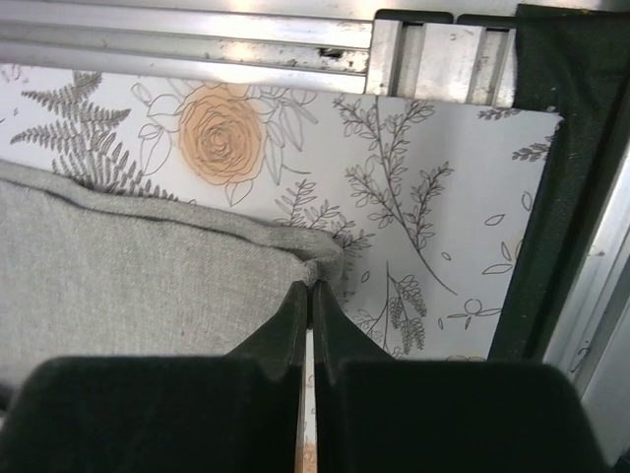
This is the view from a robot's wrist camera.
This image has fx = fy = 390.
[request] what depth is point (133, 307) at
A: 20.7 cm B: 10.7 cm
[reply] A
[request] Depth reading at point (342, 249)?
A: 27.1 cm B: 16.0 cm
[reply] B
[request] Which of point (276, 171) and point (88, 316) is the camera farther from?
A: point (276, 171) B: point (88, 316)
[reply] B
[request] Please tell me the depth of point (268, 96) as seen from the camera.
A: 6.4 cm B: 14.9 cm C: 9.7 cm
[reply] B
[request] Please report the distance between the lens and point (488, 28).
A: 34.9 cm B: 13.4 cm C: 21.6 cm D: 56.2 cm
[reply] B
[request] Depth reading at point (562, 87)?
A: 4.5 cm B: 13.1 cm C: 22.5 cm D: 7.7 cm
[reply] B
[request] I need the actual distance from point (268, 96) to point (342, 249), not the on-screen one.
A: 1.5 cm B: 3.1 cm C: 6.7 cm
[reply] C
